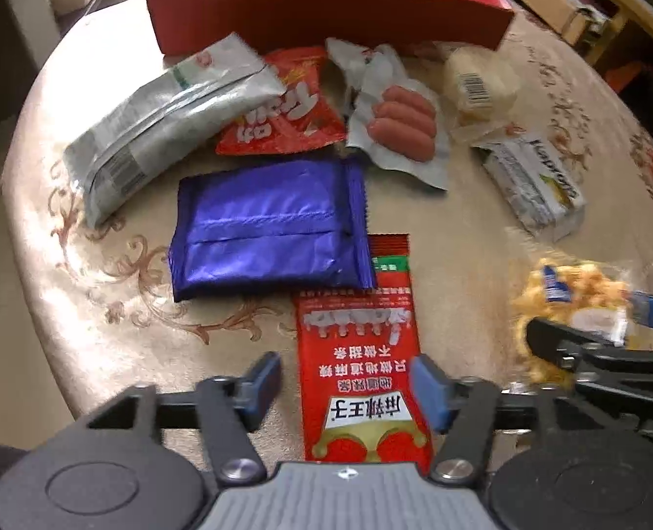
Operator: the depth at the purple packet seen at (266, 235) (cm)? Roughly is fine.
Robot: Around 17 centimetres.
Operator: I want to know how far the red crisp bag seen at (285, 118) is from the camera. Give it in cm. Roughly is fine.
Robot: Around 20 centimetres.
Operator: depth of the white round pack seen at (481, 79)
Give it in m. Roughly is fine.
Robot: Around 0.20 metres.
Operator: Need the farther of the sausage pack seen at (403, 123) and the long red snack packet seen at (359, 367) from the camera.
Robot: The sausage pack.
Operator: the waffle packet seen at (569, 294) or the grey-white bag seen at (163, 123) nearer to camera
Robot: The waffle packet.
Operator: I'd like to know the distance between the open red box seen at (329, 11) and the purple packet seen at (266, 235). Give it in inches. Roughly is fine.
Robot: Around 7 inches.
